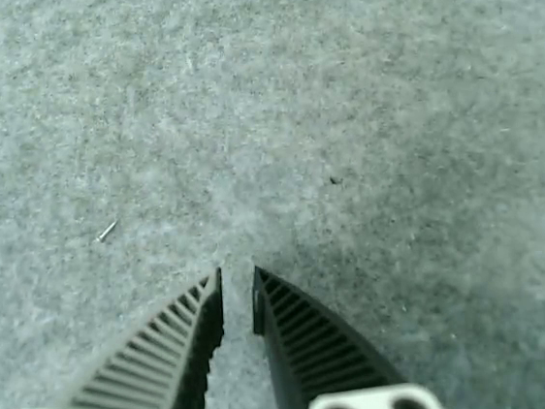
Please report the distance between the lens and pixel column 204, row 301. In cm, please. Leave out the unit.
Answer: 10.8
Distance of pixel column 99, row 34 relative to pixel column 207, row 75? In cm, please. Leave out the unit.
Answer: 4.8
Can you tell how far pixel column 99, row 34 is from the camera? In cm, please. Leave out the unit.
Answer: 17.4
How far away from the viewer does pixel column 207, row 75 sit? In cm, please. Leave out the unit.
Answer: 16.8
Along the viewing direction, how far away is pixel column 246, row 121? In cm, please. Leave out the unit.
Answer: 16.4
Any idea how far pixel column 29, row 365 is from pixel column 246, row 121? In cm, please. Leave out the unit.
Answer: 11.8
